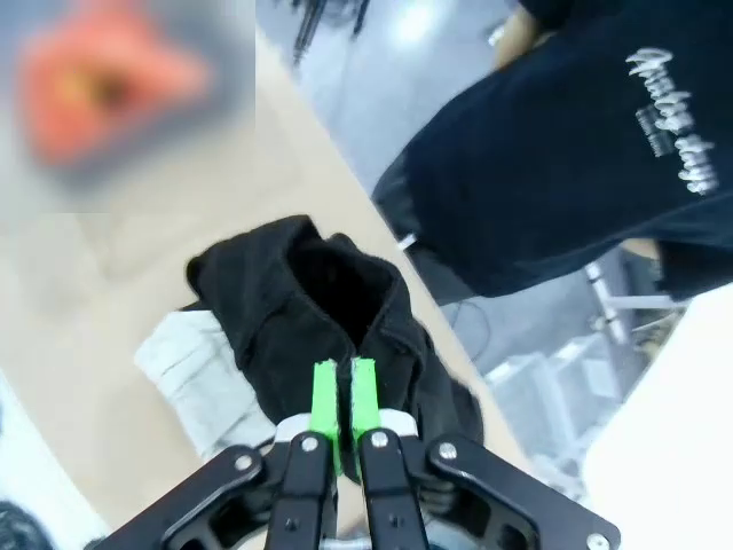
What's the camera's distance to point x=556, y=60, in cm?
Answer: 39.4cm.
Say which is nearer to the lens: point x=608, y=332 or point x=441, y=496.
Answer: Point x=441, y=496.
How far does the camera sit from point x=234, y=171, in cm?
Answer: 54.7cm.
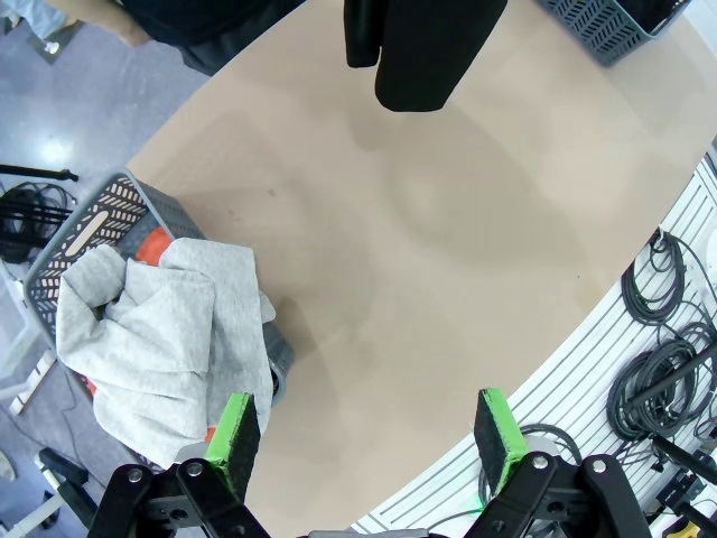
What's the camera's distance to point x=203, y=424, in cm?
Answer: 32.4cm.
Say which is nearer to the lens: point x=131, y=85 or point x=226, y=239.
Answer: Point x=226, y=239.
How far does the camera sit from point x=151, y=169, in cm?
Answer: 50.4cm.
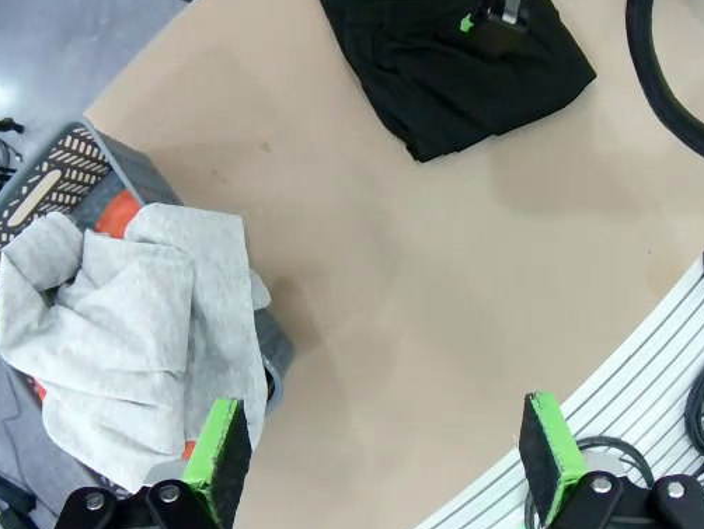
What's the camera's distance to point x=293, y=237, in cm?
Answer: 50.3cm.
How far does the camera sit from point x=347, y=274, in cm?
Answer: 50.2cm.
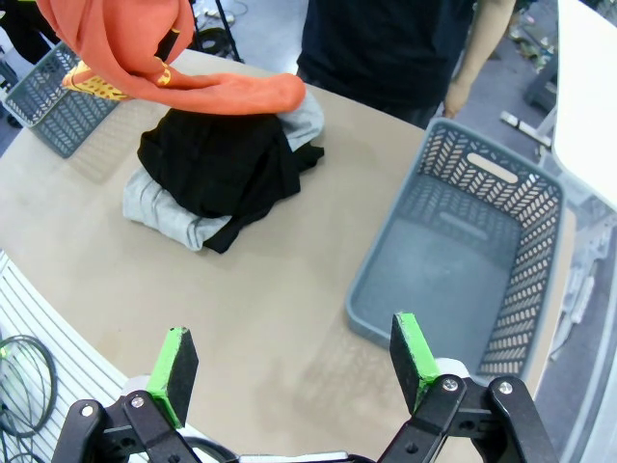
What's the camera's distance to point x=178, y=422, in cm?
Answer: 10.0cm.
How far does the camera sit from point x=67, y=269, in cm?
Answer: 49.9cm.
